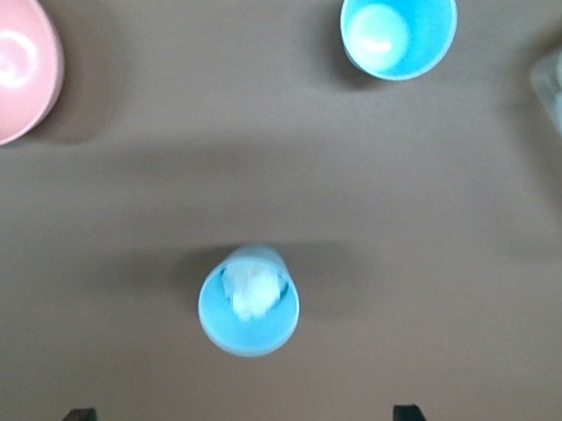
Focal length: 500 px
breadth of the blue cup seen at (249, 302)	8.3 centimeters
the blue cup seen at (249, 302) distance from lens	44.1 centimeters
